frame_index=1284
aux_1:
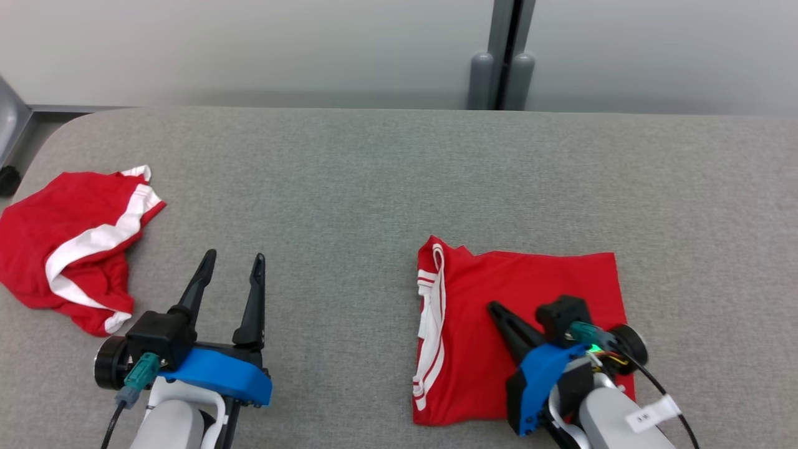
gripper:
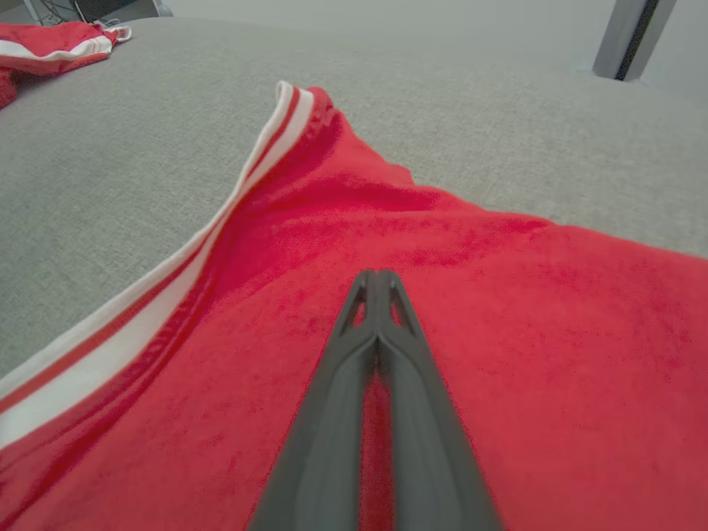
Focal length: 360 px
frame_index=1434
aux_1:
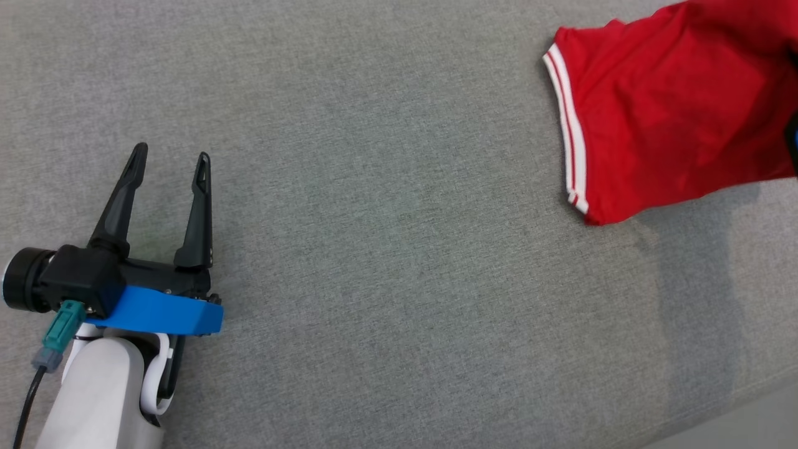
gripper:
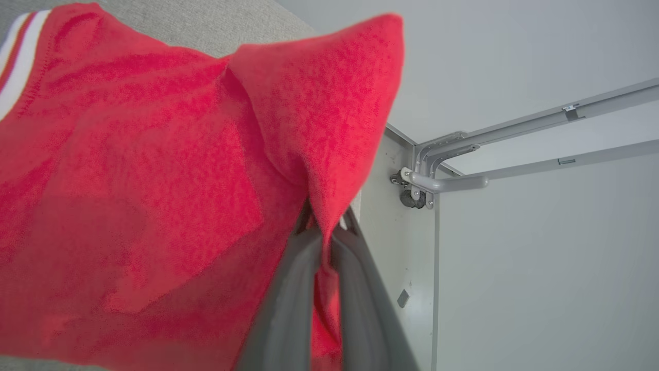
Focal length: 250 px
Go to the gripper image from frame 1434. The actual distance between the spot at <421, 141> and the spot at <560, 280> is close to 51 centimetres.
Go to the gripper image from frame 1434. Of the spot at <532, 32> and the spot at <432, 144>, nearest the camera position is the spot at <532, 32>.
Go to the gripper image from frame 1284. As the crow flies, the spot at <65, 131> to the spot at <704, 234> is 39 centimetres.
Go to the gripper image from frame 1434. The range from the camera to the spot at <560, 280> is 52 centimetres.
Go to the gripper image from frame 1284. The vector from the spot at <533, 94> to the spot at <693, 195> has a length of 12 centimetres.
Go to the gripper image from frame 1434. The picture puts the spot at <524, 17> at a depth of 43 centimetres.
